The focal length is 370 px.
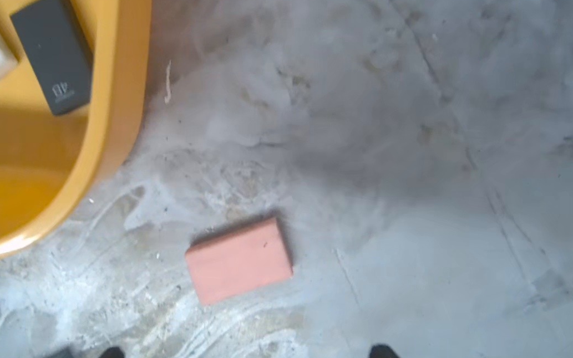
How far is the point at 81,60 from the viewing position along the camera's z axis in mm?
150

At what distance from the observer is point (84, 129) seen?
163mm

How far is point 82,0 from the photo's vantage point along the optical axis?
0.155m

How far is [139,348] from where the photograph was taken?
0.183m

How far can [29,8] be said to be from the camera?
0.480ft

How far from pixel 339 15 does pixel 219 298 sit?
0.425 ft

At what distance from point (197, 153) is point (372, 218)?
8.5 centimetres

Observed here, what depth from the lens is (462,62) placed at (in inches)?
6.68

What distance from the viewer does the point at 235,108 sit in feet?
0.553

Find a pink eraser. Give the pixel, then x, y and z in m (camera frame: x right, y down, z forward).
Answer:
(237, 259), at (-0.023, 0.033, 0.168)

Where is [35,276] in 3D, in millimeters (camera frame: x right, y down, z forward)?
(-125, 45, 176)

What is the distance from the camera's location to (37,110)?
16.2 cm

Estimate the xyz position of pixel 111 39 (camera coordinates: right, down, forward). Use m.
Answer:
(-0.050, -0.037, 0.099)

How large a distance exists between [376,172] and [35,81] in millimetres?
162

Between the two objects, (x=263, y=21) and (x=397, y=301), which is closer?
(x=263, y=21)

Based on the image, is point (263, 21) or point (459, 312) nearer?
point (263, 21)

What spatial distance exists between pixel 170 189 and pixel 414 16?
0.431ft
